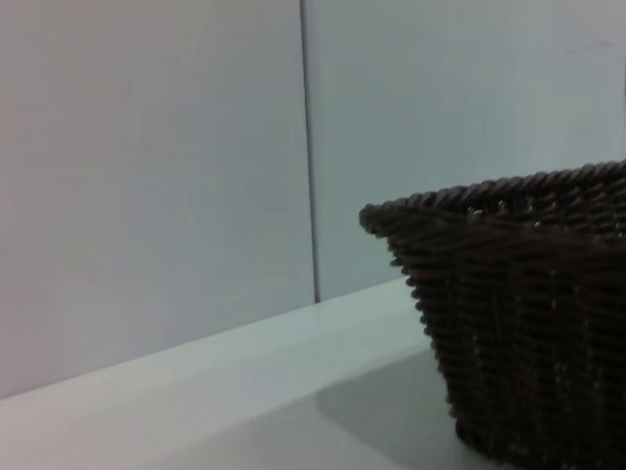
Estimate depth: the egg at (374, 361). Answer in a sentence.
I don't see the egg anywhere in the frame.
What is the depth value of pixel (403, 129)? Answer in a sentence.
The z-distance from the camera to pixel (403, 129) is 51.3 cm.
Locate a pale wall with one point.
(128, 162)
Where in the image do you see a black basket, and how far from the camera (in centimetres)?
(562, 338), 24.7 cm
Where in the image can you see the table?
(185, 419)
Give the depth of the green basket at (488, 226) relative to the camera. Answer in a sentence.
The camera can't see the green basket from here.
